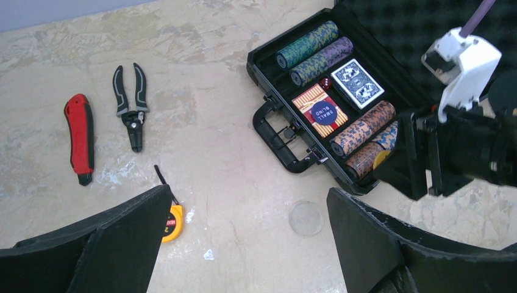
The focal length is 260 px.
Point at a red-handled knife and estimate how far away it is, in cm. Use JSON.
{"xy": [78, 110], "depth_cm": 45.2}
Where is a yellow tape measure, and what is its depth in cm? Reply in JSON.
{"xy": [175, 220], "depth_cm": 41.7}
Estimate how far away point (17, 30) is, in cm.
50.8
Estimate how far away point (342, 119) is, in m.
0.486
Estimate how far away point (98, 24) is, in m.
0.529
